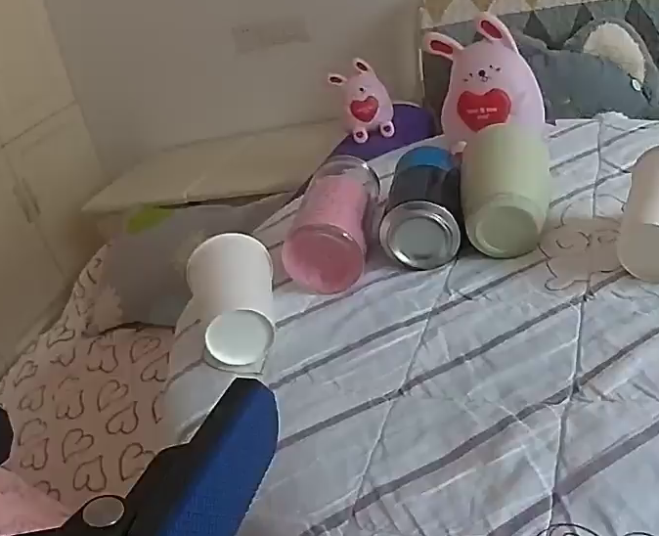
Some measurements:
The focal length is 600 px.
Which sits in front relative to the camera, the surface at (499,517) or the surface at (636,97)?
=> the surface at (499,517)
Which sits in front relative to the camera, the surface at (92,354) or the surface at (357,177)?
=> the surface at (357,177)
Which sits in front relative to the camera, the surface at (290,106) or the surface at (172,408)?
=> the surface at (172,408)
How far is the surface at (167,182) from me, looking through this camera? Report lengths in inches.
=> 69.3 in
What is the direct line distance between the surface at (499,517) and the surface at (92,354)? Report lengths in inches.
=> 51.7 in
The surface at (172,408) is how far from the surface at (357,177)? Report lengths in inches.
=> 10.2 in
